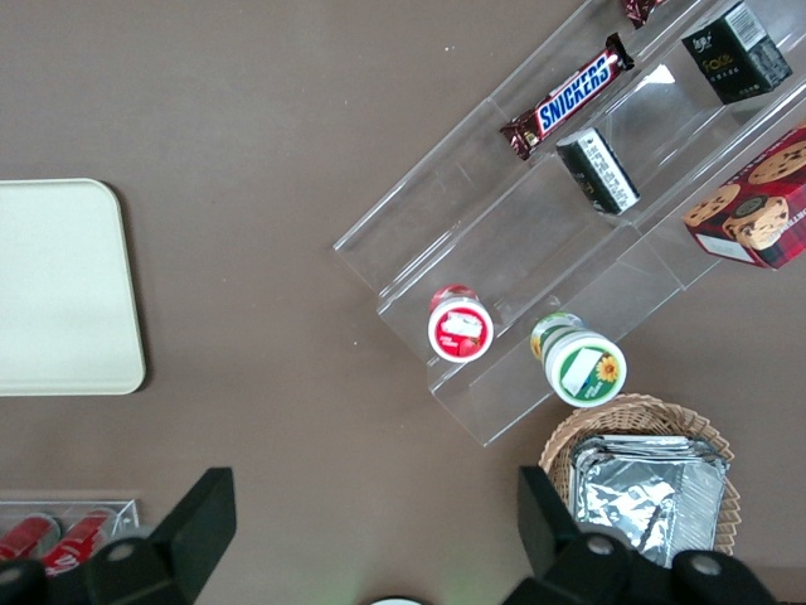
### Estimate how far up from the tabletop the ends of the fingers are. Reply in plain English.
The drop is 16.8 inches.

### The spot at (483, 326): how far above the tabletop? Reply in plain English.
Its height is 6.7 inches.

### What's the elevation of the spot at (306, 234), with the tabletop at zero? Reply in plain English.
Its height is 0.0 inches.

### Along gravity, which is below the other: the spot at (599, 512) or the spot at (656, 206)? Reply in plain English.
It's the spot at (599, 512).

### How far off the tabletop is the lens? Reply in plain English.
It's 22.3 inches up.

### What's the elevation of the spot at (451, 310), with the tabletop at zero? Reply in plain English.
It's 6.7 inches up.

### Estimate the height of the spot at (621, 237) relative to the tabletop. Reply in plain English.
Its height is 5.8 inches.

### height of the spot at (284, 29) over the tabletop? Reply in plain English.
It's 0.0 inches up.

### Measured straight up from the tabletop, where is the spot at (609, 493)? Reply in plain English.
Its height is 2.1 inches.

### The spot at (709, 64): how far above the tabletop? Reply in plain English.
Its height is 4.2 inches.

